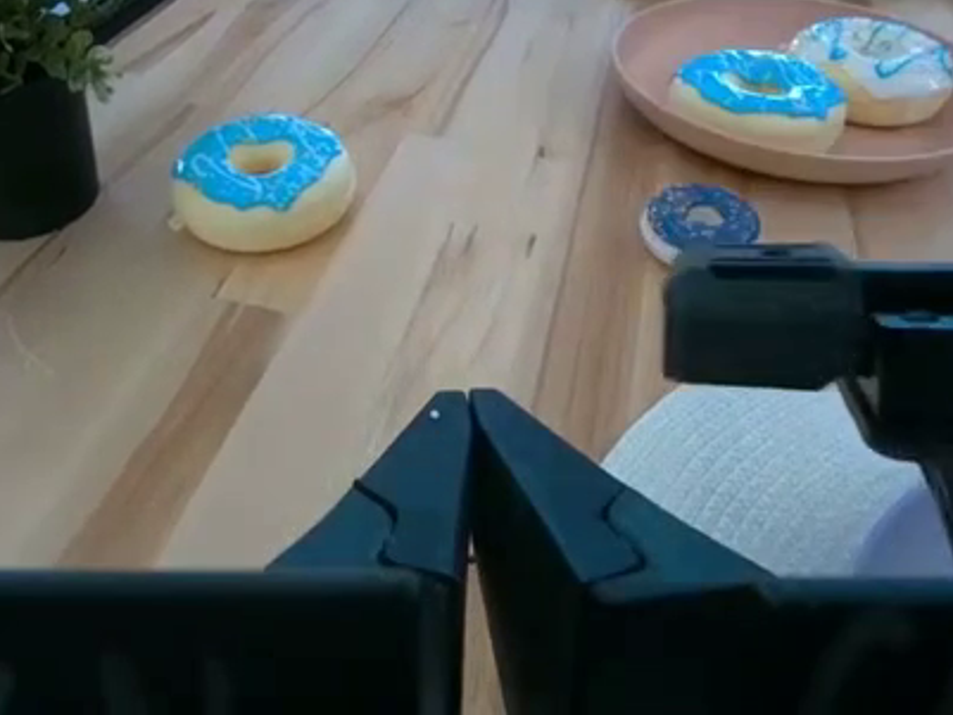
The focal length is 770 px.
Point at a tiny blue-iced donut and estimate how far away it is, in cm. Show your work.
Pixel: (262, 191)
Opposite edges: (174, 182), (355, 182)
Apparent size = 355 - 174 = 181 px
Real size: about 7.8 cm
Depth = focal length * real size / apparent size = 770 * 7.8 / 181 = 33.2 cm
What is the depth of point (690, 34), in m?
0.459
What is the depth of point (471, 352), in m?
0.289
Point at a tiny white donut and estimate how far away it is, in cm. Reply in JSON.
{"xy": [880, 58], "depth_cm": 38.5}
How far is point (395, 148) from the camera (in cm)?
39.8
